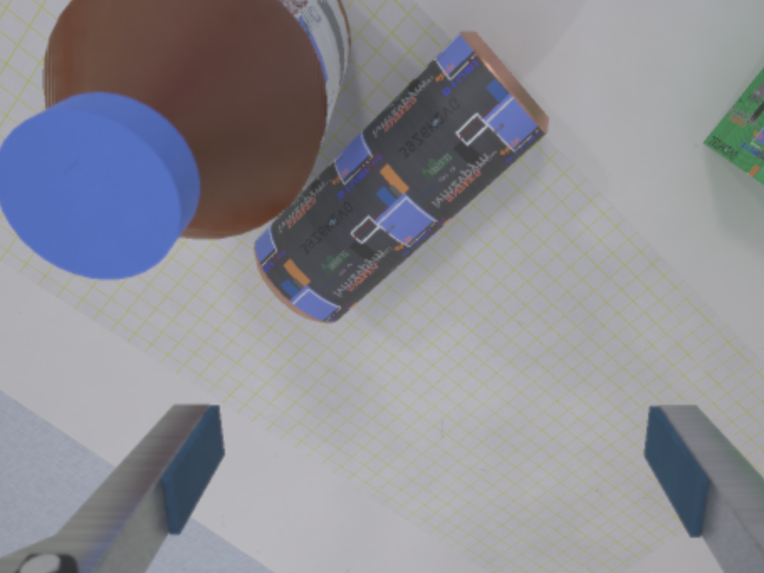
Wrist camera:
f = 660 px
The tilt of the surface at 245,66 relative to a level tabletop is 63 degrees.
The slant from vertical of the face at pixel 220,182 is 27 degrees.
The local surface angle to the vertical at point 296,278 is 74 degrees.
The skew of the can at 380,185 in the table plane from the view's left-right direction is 45 degrees.
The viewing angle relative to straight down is 28 degrees.
